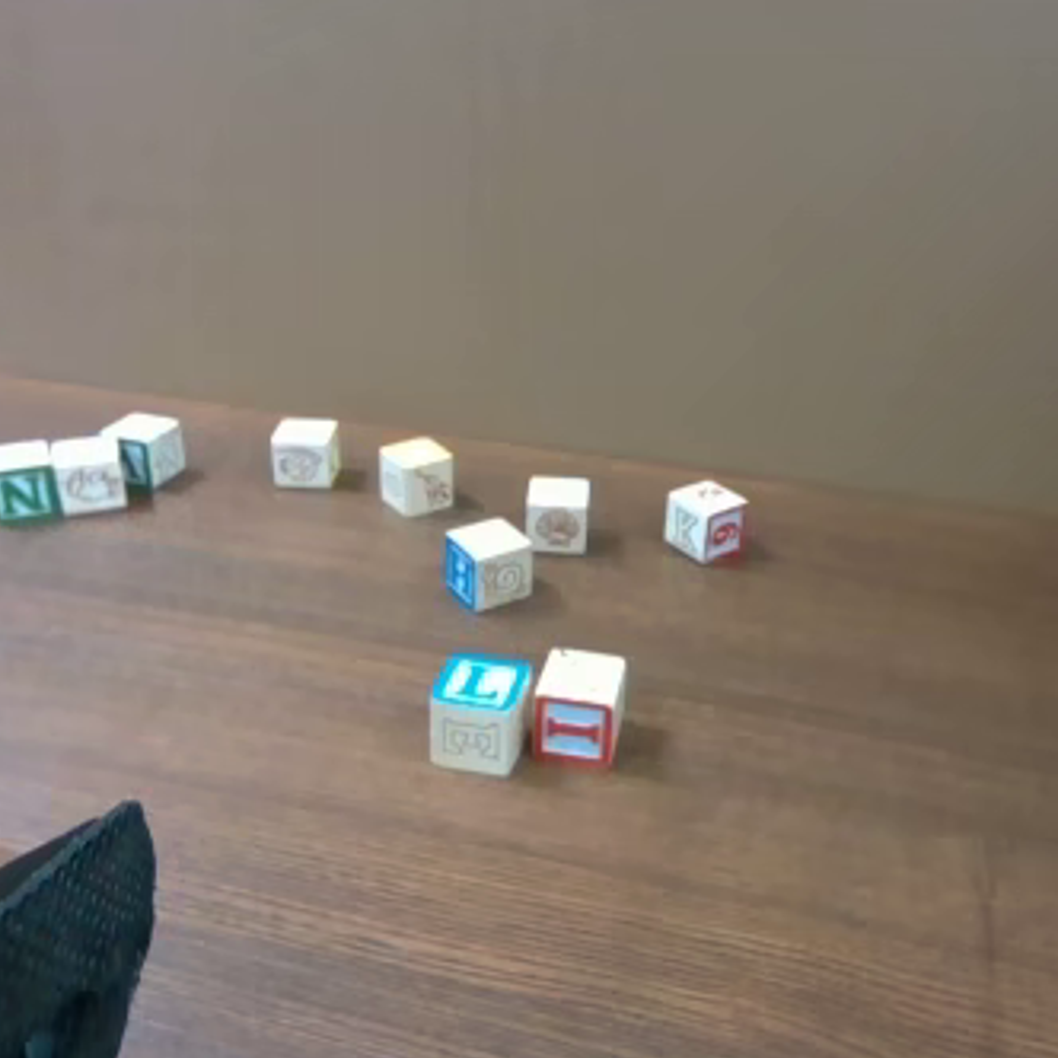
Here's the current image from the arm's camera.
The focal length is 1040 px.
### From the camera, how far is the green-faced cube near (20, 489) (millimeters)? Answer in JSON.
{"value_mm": 510}

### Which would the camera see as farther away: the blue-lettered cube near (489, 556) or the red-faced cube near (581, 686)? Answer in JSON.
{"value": "blue-lettered cube"}

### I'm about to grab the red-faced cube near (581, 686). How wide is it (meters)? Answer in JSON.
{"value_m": 0.034}

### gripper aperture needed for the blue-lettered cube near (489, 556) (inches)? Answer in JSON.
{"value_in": 1.6}

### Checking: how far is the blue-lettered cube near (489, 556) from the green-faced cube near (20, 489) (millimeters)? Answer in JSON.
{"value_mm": 246}

